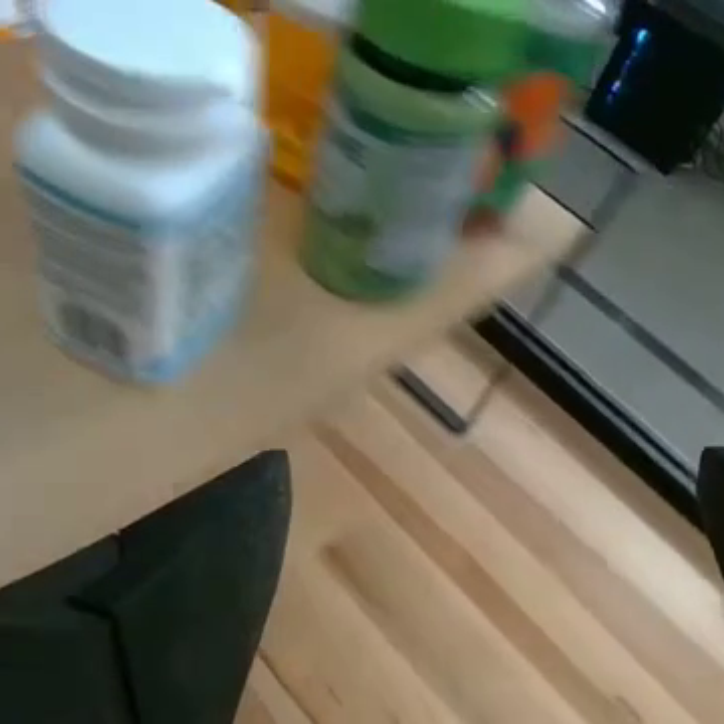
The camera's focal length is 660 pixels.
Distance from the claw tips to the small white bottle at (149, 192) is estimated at 9.1 cm.
